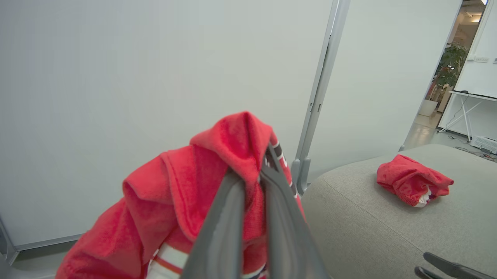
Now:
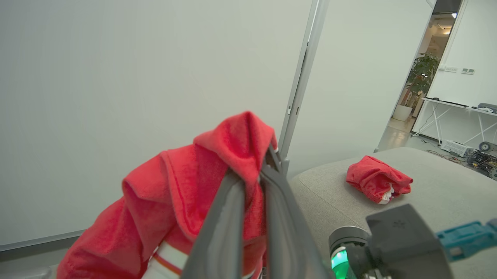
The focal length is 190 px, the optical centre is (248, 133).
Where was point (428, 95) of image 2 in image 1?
[456, 88]
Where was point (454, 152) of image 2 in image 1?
[486, 149]
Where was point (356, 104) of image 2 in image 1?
[381, 99]
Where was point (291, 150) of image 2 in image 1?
[313, 148]
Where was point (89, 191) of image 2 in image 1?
[114, 191]
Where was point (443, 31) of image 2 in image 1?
[471, 19]
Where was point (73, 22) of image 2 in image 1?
[96, 24]
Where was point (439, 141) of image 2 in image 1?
[469, 137]
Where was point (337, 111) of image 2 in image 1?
[361, 107]
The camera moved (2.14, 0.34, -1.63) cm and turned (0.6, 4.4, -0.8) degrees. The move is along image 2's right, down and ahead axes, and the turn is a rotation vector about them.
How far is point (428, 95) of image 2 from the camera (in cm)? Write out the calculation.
In image 1: (456, 88)
Lens distortion: too large to triangulate
Depth by eye ≈ 325.0 cm
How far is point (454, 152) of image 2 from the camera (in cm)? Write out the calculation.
In image 1: (486, 149)
Lens distortion: too large to triangulate
Depth by eye ≈ 274.7 cm
